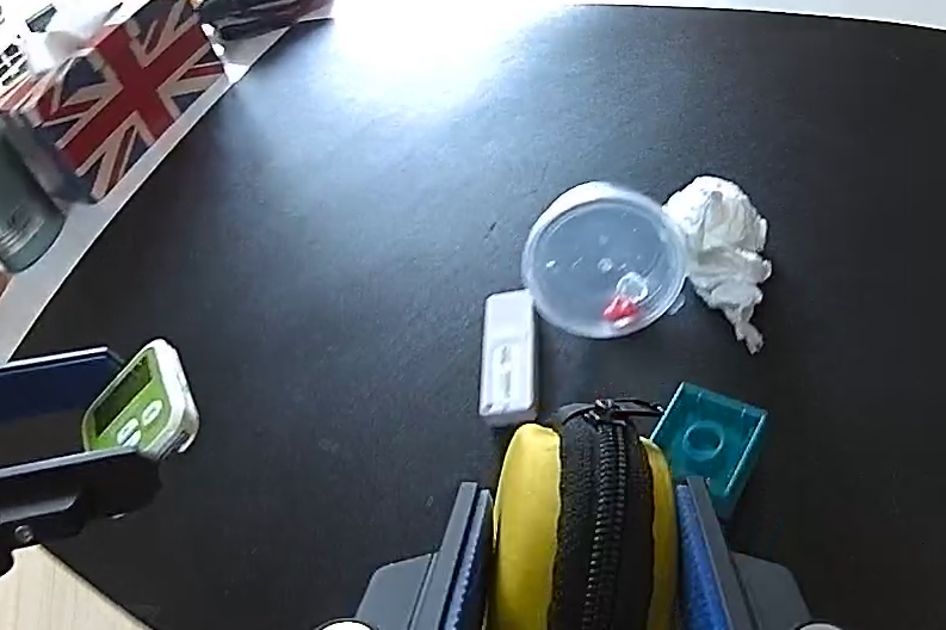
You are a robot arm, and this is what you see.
Left or right: which way does the Union Jack box at (115, 98) travel to reach the white tissue at (725, 238) in this shot?
right
With the Union Jack box at (115, 98) as the goal, is the required motion of the lid at (606, 265) to the left or to the right in the image?
left
To put the white tissue at (725, 238) at the Union Jack box at (115, 98), which way in the frame must it move? Answer with up or down.
up
When the white tissue at (725, 238) is moved over to the Union Jack box at (115, 98), does it end up farther from the camera or closer to it?
farther
